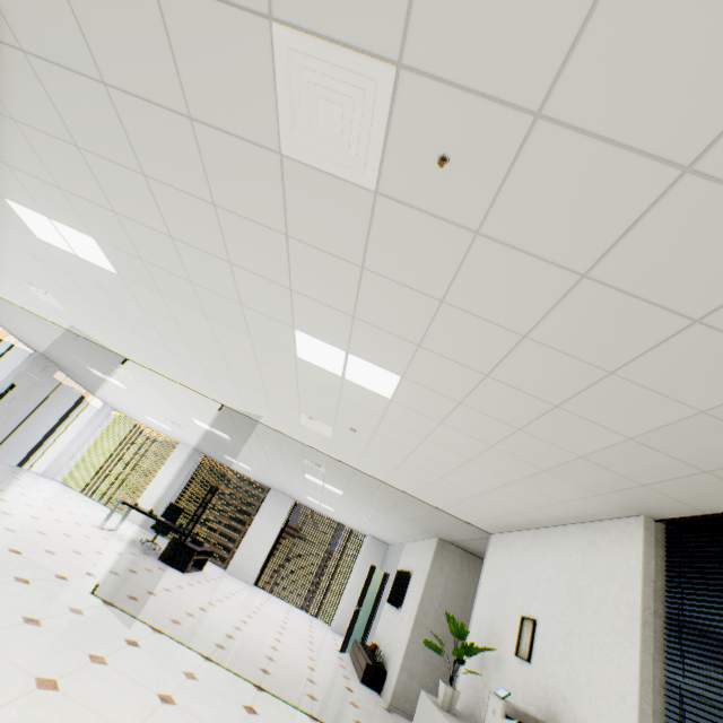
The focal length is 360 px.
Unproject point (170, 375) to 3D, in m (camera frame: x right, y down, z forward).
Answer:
(-3.26, 0.24, 6.16)

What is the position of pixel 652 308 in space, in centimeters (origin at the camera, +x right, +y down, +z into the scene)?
(127, -23, 158)

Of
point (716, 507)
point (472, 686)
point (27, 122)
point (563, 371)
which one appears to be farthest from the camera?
point (472, 686)

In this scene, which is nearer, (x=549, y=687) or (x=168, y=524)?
(x=549, y=687)

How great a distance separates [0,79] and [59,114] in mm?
365

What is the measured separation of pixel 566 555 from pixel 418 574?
16.7 ft

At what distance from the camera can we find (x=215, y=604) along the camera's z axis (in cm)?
739

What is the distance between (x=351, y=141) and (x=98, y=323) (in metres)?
5.49

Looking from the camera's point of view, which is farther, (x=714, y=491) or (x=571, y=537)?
(x=571, y=537)

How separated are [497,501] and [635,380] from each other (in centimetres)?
295

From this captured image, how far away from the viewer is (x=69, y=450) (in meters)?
13.0

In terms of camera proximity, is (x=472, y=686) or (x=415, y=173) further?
(x=472, y=686)

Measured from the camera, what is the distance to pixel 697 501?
2631mm

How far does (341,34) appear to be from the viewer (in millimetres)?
1244

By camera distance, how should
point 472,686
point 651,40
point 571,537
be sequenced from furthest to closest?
point 472,686
point 571,537
point 651,40

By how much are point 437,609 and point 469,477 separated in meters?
4.79

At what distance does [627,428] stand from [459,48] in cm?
230

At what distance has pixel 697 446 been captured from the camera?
7.12ft

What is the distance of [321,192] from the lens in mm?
1812

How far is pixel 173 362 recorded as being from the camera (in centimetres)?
540

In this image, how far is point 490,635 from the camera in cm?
459

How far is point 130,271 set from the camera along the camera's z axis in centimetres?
348

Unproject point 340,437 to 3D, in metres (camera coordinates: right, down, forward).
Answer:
(-0.29, 1.05, 4.99)
